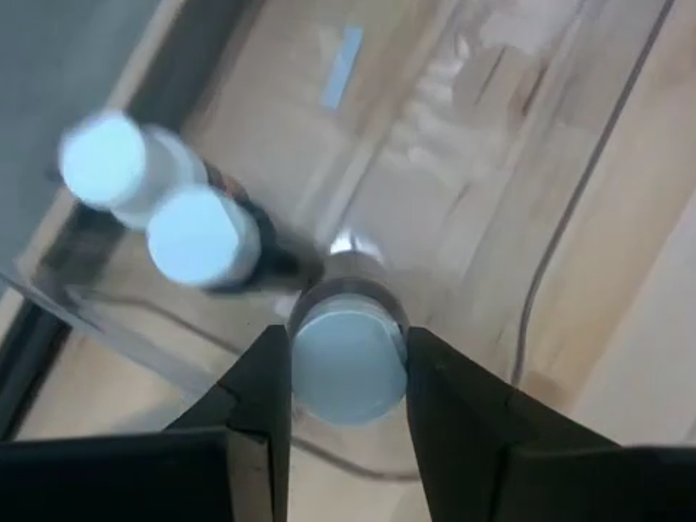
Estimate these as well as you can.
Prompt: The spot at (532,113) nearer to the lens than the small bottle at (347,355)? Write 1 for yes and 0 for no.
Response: 0

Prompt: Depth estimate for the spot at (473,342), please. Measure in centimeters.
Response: 21.4 centimeters.

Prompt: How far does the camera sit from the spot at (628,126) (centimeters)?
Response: 21.4 centimeters.

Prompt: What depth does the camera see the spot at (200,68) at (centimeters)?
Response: 23.5 centimeters.

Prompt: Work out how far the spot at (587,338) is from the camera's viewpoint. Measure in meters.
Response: 0.209 meters.

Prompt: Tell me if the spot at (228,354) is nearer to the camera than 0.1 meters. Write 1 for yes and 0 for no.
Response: 0

